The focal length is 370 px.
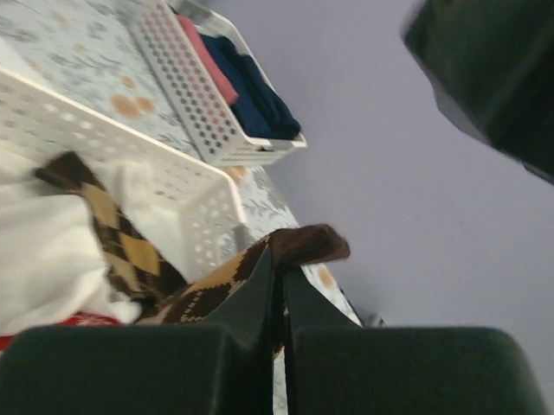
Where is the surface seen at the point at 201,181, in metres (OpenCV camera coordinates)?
(-0.084, -0.029, 0.418)

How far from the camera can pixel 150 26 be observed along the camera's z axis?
572 millimetres

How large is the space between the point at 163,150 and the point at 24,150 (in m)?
0.116

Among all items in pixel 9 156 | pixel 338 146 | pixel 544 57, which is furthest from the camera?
pixel 338 146

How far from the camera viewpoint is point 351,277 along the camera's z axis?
74.9cm

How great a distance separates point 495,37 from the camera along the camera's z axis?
0.281 feet

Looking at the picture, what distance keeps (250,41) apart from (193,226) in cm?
48.2

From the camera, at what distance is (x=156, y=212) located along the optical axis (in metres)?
0.423

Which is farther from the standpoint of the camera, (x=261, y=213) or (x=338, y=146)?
(x=338, y=146)

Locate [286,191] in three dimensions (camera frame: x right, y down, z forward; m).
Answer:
(0.021, -0.033, 0.772)

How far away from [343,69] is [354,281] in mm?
411

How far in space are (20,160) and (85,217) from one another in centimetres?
9.9

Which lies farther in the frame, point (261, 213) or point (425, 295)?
point (425, 295)

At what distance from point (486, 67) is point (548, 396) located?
765 mm

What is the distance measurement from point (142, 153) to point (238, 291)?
29.8 centimetres

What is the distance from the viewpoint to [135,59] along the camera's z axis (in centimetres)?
56.8

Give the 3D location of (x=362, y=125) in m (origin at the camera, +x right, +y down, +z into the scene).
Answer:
(0.159, -0.152, 0.688)

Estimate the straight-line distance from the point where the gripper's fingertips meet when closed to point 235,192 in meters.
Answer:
0.276

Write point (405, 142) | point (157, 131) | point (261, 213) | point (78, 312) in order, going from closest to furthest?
point (78, 312)
point (157, 131)
point (261, 213)
point (405, 142)

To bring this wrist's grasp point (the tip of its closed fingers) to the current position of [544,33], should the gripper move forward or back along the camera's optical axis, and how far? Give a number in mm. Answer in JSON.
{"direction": "back", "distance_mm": 54}

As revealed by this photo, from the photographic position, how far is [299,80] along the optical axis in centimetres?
72.4

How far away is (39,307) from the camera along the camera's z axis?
0.257 meters

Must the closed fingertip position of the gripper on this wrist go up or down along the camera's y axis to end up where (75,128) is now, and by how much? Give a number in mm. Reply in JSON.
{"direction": "up", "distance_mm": 88}

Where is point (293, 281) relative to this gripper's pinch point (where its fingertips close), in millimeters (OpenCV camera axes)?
(3, 2, -39)

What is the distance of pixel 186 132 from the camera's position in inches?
22.30

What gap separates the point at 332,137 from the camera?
715mm

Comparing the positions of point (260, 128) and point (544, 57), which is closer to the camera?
point (544, 57)
